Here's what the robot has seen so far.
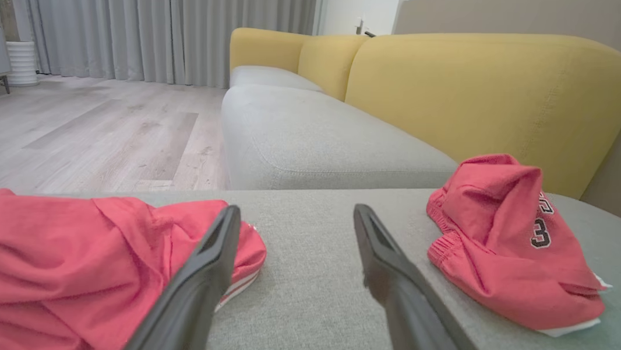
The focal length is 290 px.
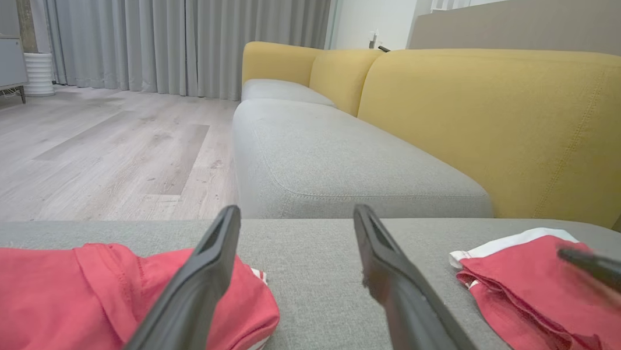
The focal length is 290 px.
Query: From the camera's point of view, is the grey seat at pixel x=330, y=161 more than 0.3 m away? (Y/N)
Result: Y
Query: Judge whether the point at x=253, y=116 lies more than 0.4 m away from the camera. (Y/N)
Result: Y
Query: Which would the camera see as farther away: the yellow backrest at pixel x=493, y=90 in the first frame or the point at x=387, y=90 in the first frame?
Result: the point at x=387, y=90 in the first frame
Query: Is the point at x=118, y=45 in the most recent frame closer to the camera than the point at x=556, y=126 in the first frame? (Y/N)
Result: N
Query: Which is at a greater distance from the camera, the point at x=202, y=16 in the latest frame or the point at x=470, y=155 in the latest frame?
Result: the point at x=202, y=16 in the latest frame
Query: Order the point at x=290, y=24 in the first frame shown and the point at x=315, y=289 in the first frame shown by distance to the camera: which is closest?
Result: the point at x=315, y=289 in the first frame shown
